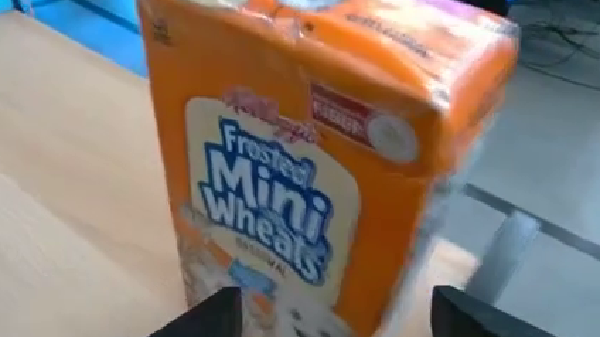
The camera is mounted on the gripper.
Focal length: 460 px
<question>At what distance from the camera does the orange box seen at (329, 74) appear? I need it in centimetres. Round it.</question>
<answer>8 cm</answer>
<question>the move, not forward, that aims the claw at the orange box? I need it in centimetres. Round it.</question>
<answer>0 cm to the left, 5 cm up</answer>
